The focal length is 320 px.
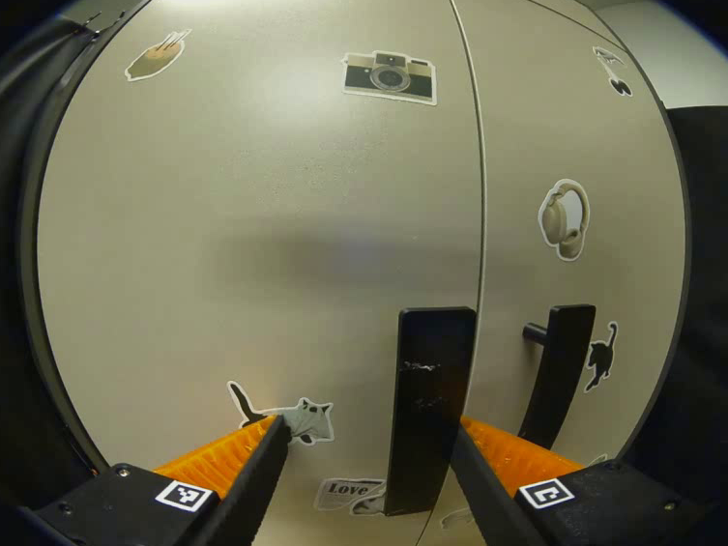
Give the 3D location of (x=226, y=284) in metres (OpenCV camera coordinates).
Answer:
(-0.057, 0.005, 0.119)

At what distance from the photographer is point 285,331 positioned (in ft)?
0.408

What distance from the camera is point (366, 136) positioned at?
123mm

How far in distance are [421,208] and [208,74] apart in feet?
0.432

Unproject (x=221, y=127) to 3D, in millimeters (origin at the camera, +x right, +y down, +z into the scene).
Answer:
(-63, -74, 113)

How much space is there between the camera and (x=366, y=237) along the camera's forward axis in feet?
0.414

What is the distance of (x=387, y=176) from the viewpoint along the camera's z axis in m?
0.126

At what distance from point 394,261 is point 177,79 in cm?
15.5

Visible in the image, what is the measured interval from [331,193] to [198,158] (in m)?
0.062

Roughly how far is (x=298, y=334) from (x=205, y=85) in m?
0.144

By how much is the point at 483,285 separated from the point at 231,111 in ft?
0.486

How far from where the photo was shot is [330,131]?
121mm

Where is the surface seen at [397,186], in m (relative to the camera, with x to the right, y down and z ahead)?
(0.014, -0.042, 0.127)

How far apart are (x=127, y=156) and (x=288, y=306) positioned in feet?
0.383

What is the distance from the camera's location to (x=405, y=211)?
0.420ft

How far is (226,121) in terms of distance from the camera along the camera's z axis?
0.371 ft

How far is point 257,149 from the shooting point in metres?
0.117

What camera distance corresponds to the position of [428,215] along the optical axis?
0.130 metres
